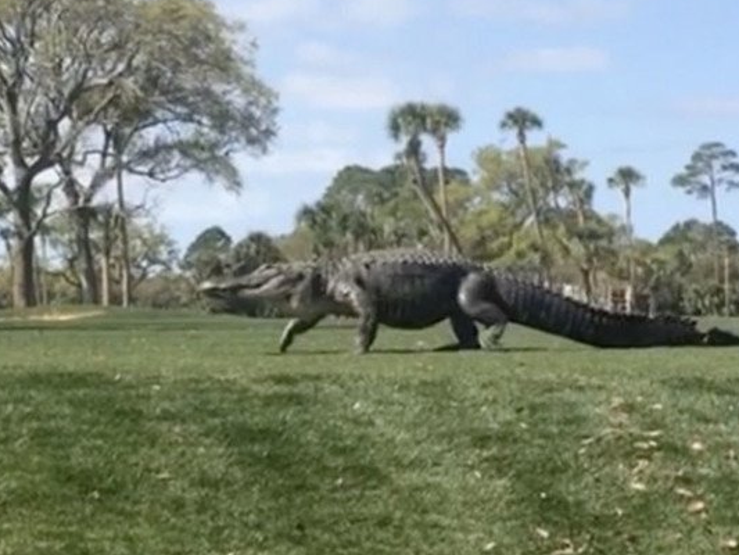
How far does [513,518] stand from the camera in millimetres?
9381

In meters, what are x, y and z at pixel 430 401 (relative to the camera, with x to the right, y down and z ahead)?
(0.38, 0.76, 11.26)

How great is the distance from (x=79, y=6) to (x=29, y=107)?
2.97m

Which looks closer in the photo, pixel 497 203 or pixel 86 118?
pixel 86 118

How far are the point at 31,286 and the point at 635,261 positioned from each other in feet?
101

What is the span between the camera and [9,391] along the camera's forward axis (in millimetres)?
11536

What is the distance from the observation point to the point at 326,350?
636 inches

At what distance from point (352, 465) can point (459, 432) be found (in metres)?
0.81

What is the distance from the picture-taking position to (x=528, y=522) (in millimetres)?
9334

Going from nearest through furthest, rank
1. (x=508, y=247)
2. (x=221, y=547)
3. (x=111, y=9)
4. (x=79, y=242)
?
(x=221, y=547) < (x=111, y=9) < (x=79, y=242) < (x=508, y=247)

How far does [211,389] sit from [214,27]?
127 feet

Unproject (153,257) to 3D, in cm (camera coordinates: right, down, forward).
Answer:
(-861, -80, 7290)

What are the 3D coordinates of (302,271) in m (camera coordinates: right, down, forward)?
(-0.57, -0.05, 15.61)

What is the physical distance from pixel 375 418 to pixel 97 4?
120ft

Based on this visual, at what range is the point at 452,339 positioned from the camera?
19596 mm

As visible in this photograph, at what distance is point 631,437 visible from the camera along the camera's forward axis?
1052 centimetres

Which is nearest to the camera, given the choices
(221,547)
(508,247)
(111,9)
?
(221,547)

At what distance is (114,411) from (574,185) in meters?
66.1

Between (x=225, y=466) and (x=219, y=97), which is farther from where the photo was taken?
(x=219, y=97)

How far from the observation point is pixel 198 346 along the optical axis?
58.3ft

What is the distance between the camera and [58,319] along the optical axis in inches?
1470

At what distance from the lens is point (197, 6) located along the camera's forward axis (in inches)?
1934

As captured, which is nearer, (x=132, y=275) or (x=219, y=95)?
(x=219, y=95)
